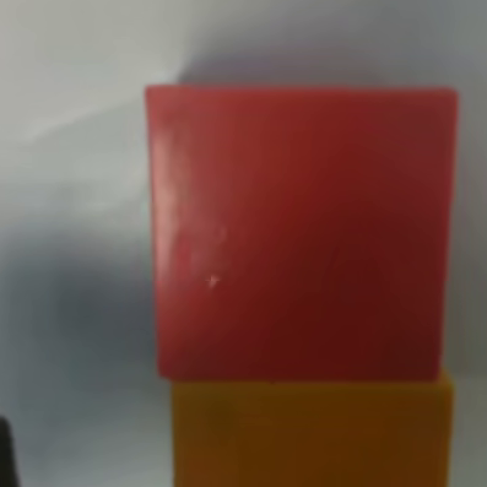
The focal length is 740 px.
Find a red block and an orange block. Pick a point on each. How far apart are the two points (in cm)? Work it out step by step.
Red block: at (301, 230), depth ≈ 9.2 cm
Orange block: at (309, 464), depth ≈ 9.9 cm
Gap in the image plane ≈ 3.1 cm
Depth gap = 9.9 - 9.2 = 0.7 cm
Straight-line distance = √(gap in the image plane² + depth gap²) = √(3.1² + 0.7²) = 3.2 cm
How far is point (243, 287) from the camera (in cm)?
9.3
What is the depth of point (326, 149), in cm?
9.0
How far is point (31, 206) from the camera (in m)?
0.127
